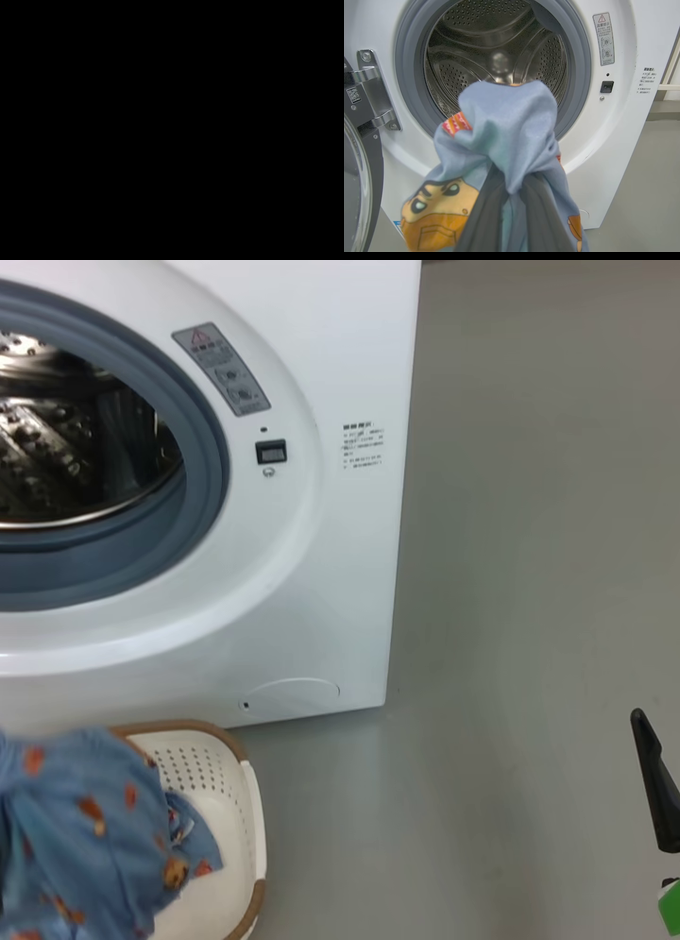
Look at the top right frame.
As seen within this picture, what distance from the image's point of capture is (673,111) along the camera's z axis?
3.678 ft

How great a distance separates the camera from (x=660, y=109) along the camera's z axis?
3.776 ft

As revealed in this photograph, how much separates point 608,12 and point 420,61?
0.983ft

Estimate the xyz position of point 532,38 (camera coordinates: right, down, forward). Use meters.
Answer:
(0.062, -0.267, 0.514)

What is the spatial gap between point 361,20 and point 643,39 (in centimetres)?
41.0

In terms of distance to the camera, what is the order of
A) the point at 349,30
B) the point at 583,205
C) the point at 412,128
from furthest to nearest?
the point at 583,205
the point at 412,128
the point at 349,30

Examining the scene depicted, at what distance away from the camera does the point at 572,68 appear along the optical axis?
0.972 feet

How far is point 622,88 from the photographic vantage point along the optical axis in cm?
30.0

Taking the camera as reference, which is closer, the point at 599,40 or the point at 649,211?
the point at 599,40

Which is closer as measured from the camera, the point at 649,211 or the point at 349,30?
the point at 349,30

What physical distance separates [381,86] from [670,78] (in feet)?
5.30

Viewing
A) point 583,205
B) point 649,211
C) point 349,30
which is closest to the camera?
point 349,30

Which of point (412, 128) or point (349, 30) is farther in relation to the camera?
point (412, 128)

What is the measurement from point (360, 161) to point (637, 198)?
794 mm

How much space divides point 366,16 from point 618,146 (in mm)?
478

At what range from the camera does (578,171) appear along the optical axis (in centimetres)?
38.0

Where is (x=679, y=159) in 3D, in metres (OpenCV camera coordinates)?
(0.829, 0.165, 0.792)

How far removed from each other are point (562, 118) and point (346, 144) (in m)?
0.31

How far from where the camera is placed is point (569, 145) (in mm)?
363

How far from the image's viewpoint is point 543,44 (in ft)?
1.74

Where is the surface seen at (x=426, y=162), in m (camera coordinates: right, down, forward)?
(-0.173, 0.073, 0.353)

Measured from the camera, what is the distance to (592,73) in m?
0.29

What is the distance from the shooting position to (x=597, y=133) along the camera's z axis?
0.35 meters
